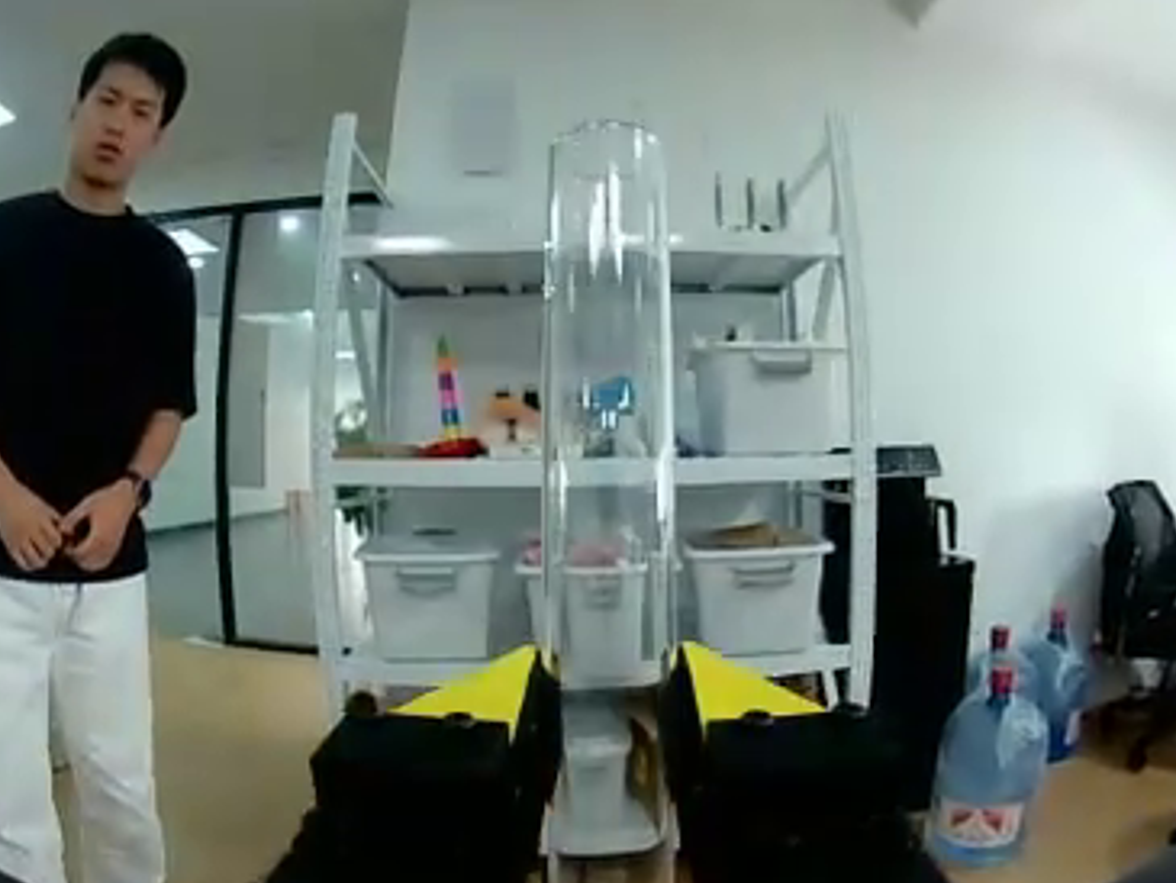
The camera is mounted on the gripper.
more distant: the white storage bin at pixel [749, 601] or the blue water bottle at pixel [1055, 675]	the blue water bottle
